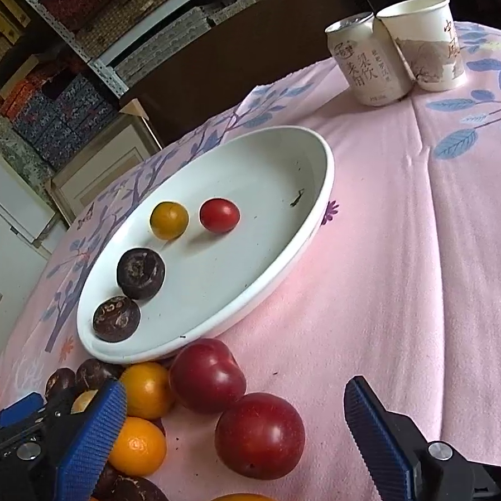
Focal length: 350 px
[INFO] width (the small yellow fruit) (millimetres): 37
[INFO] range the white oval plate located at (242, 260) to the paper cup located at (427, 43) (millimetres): 248
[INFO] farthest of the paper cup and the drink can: drink can
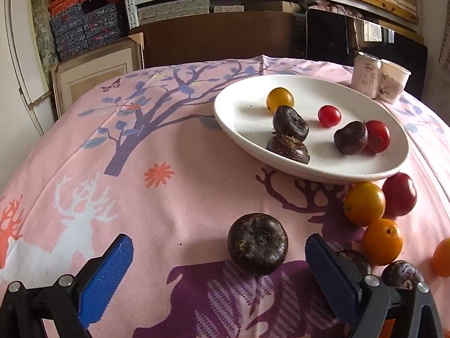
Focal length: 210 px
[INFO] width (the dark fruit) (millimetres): 38
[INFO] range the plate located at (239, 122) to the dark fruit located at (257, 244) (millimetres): 171
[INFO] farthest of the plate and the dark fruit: plate
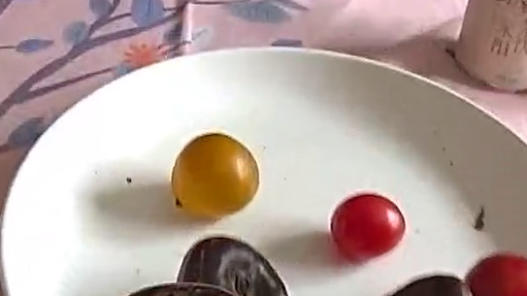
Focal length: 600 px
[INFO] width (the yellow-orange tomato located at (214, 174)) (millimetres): 38
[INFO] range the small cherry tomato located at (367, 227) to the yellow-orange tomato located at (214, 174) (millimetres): 66
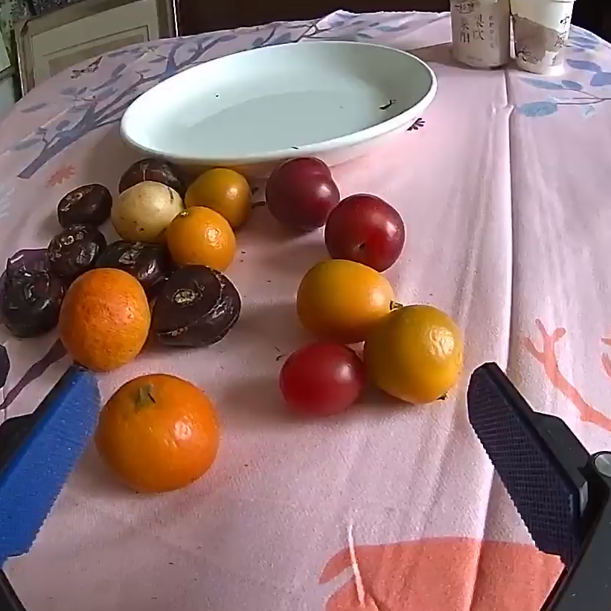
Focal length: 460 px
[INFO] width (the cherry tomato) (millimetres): 31
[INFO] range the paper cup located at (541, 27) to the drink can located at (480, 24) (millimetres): 63
